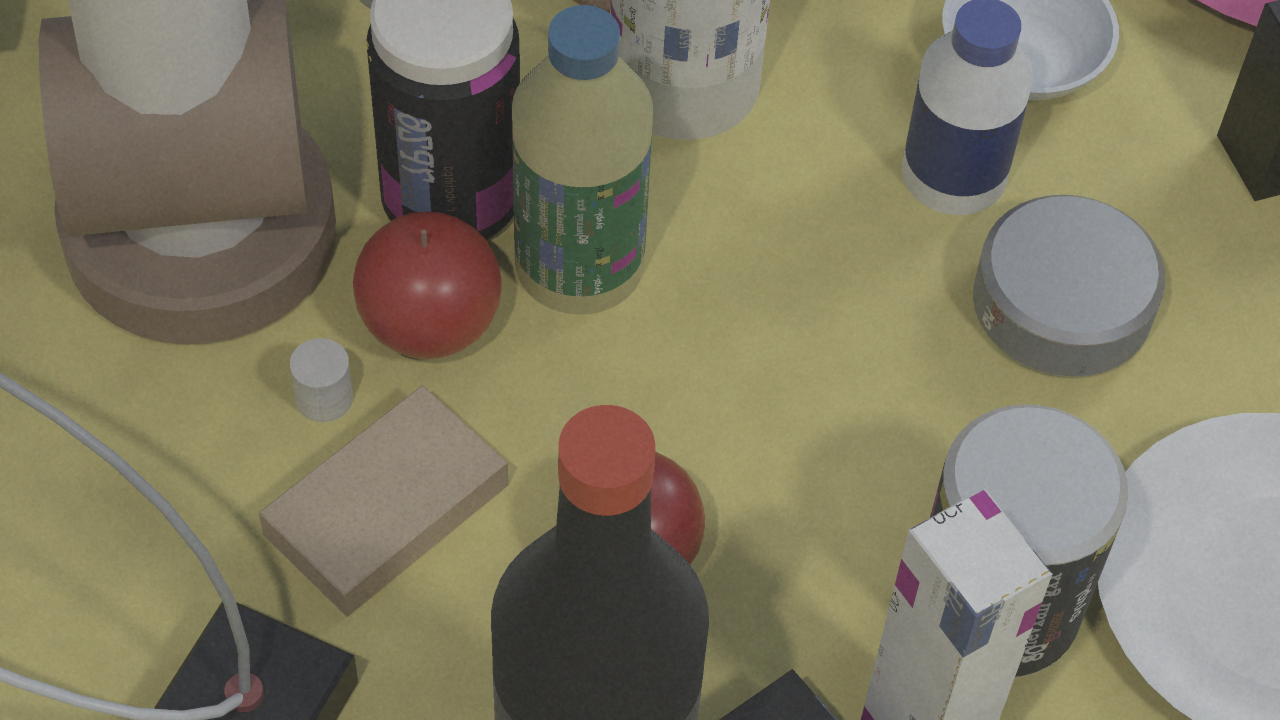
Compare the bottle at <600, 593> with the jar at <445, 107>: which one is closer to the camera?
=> The bottle.
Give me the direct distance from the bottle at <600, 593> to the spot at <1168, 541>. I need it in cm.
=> Approximately 37.3 cm.
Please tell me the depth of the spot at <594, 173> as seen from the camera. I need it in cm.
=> Approximately 105.8 cm.
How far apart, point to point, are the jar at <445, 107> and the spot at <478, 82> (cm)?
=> Approximately 1.8 cm.
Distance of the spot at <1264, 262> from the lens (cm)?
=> Approximately 117.6 cm.
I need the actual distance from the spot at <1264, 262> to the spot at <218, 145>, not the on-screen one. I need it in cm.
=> Approximately 49.8 cm.
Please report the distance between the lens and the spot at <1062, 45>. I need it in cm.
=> Approximately 124.2 cm.
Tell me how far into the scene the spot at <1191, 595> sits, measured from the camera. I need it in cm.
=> Approximately 107.2 cm.
